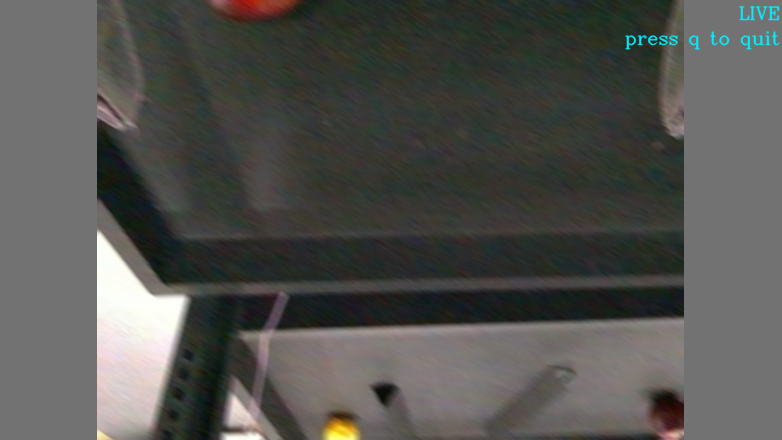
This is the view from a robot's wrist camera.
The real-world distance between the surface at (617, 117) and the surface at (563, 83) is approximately 7.8 centimetres.
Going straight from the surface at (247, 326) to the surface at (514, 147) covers 45.6 centimetres.
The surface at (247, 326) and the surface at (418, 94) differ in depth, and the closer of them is the surface at (418, 94).
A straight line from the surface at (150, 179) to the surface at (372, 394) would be 68.6 centimetres long.
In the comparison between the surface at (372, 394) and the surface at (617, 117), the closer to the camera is the surface at (617, 117).
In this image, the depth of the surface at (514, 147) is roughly 68.4 centimetres.
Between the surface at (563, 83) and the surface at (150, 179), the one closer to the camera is the surface at (563, 83).
